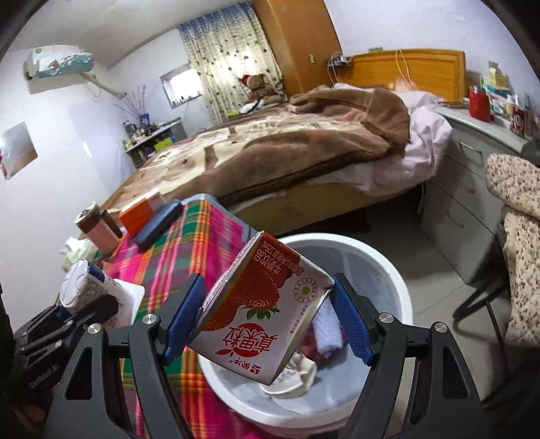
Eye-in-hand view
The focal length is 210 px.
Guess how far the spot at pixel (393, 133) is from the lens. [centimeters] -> 53.3 centimeters
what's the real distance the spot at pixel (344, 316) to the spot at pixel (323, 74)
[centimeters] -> 215.2 centimeters
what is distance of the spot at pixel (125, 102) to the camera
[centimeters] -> 202.8 centimeters
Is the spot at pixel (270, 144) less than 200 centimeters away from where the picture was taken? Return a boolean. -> true
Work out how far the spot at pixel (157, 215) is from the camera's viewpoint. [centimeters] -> 44.9 centimeters
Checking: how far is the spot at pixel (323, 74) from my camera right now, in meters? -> 1.559 meters
